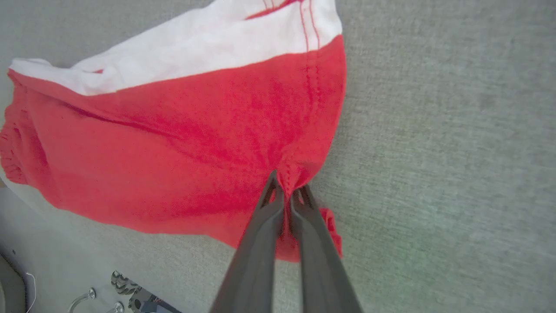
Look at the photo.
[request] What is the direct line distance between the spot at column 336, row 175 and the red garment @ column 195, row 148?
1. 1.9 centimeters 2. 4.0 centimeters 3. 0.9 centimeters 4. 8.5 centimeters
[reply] 4. 8.5 centimeters
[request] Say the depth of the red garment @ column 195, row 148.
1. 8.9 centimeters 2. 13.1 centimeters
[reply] 2. 13.1 centimeters
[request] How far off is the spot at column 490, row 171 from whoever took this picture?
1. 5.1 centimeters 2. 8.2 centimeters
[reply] 2. 8.2 centimeters
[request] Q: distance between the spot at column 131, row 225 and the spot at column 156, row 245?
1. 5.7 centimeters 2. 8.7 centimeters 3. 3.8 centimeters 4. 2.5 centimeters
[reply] 4. 2.5 centimeters
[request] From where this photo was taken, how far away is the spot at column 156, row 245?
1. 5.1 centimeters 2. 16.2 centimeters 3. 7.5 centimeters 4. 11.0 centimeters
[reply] 2. 16.2 centimeters
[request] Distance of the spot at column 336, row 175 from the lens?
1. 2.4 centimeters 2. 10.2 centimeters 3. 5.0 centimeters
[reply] 2. 10.2 centimeters
